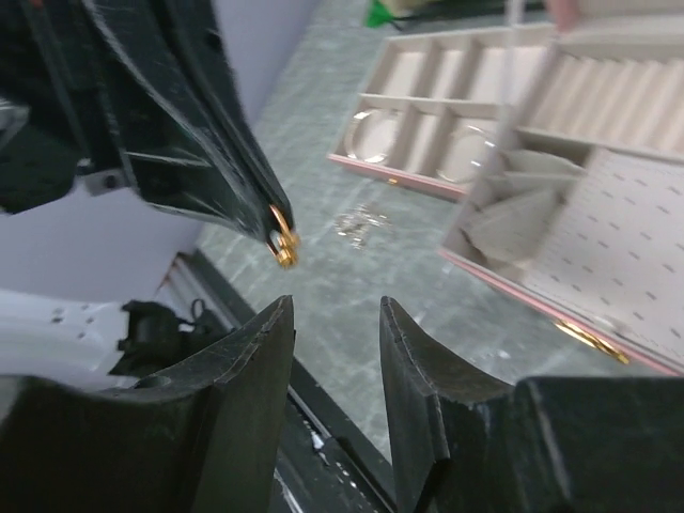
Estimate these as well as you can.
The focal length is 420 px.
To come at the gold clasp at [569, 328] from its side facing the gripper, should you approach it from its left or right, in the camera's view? left
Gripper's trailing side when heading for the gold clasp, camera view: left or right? left
